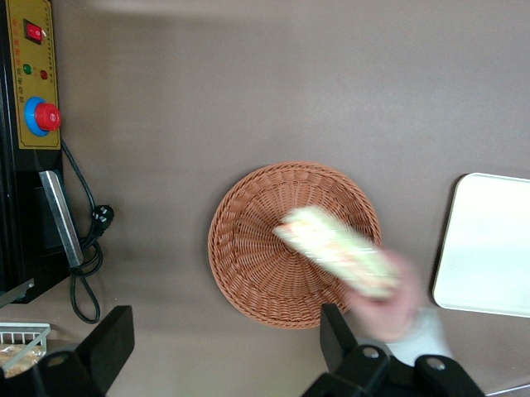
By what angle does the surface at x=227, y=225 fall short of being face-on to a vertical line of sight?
60 degrees

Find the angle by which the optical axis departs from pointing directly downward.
8 degrees

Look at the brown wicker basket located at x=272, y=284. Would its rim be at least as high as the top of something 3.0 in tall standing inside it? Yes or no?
No

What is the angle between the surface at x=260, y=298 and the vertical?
42 degrees

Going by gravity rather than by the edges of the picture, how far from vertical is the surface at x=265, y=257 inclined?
87 degrees

